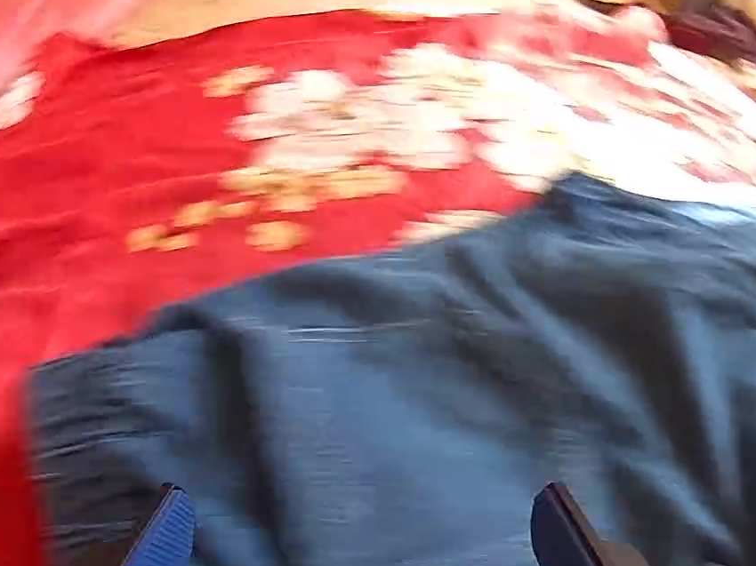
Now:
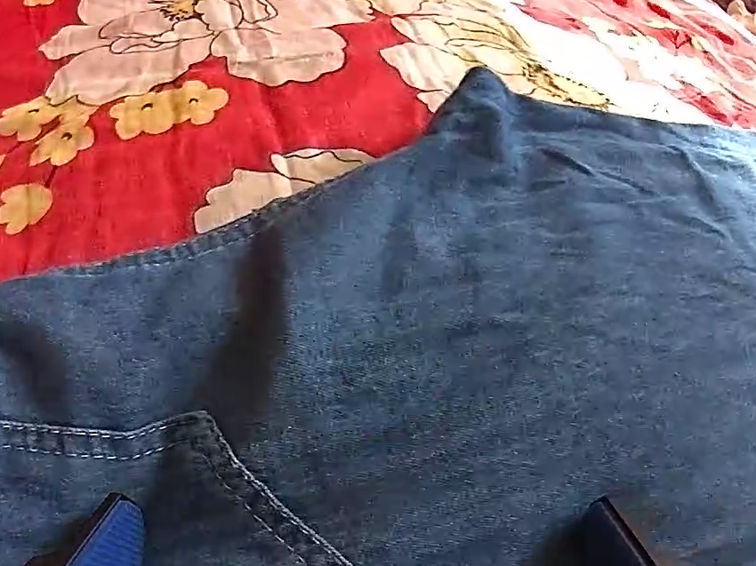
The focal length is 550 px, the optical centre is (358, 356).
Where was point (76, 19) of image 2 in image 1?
[255, 110]
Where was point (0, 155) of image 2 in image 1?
[239, 202]
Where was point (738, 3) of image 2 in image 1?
[746, 64]
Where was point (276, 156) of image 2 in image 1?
[437, 214]
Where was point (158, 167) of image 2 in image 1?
[367, 218]
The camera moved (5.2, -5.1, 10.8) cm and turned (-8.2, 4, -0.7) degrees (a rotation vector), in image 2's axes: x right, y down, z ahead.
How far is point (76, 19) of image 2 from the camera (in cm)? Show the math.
In image 1: (255, 110)
Lens distortion: too large to triangulate
Depth by eye ≈ 22.0 cm
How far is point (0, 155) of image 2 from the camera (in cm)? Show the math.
In image 1: (239, 202)
Lens distortion: too large to triangulate
Depth by eye ≈ 16.8 cm
